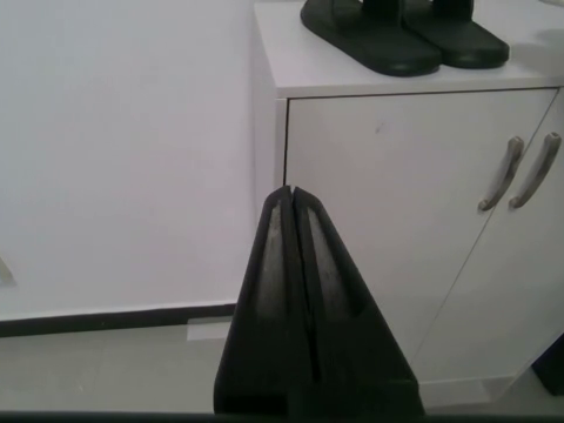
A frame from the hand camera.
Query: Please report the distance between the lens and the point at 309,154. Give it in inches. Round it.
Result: It's roughly 15 inches from the lens.
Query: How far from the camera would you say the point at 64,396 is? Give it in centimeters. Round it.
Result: It's 88 centimeters away.
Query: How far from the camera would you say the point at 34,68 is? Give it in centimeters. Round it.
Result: Approximately 57 centimeters.
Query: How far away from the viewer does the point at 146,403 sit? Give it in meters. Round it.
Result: About 0.88 meters.
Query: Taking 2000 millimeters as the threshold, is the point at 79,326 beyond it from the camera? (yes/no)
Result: no
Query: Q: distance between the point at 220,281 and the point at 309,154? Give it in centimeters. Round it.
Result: That's roughly 64 centimeters.
